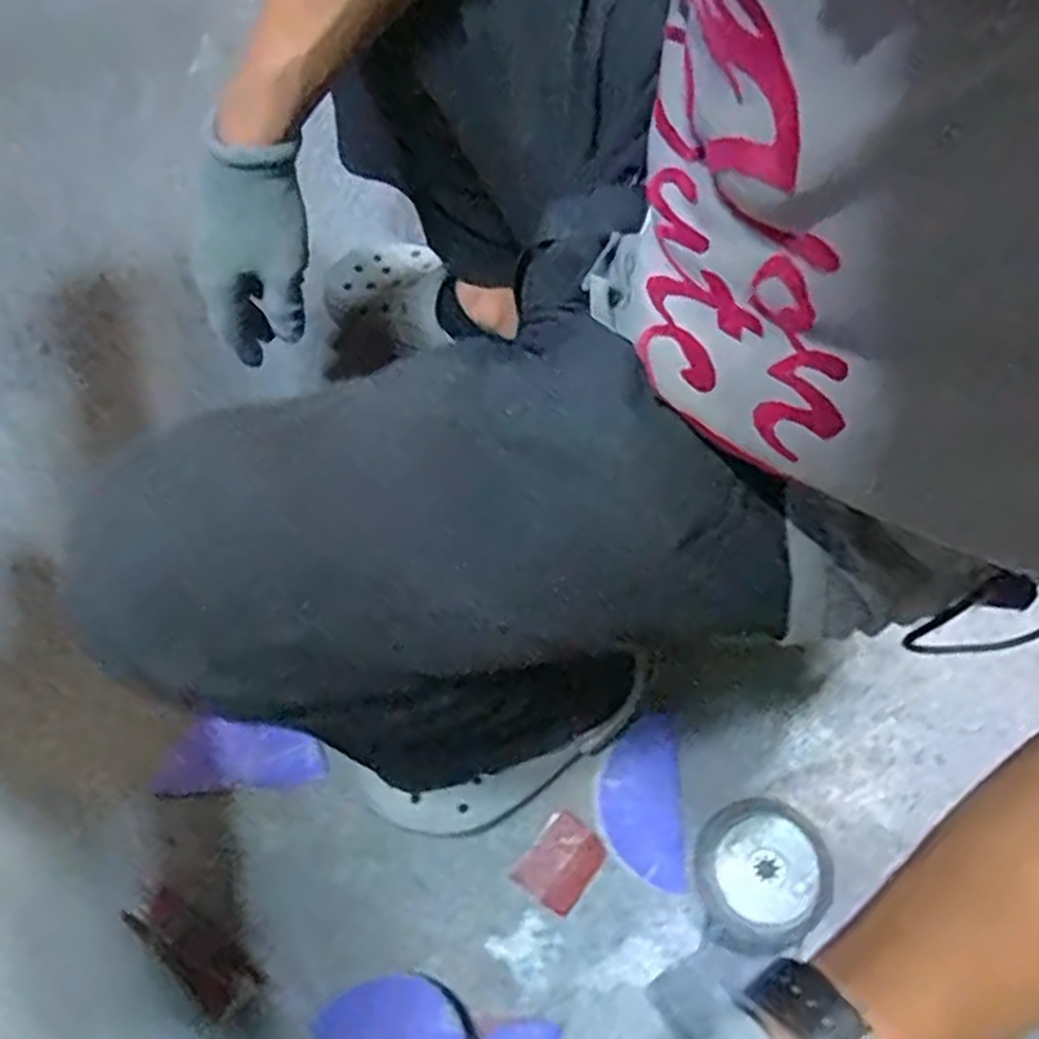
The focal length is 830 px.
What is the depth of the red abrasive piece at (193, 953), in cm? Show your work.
Opposite edges: (147, 891), (246, 1007)
Actual span ~ 12.4 cm
Span in pixels = sqrt((246 - 147)**2 + (1007 - 891)**2) = 153 px
Depth = focal length * actual span / span in pixels = 830 * 12.4 / 153 = 67.3 cm
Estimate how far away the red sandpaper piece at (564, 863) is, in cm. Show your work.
Opposite edges: (589, 827), (536, 899)
Actual span ~ 7.7 cm
Span in pixels = sqrt((589 - 536)**2 + (899 - 827)**2) = 89 px
Depth = focal length * actual span / span in pixels = 830 * 7.7 / 89 = 71.8 cm
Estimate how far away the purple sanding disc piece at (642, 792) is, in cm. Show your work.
Opposite edges: (648, 712), (660, 890)
Actual span ~ 15.5 cm
Span in pixels = sqrt((660 - 648)**2 + (890 - 712)**2) = 178 px
Depth = focal length * actual span / span in pixels = 830 * 15.5 / 178 = 72.3 cm
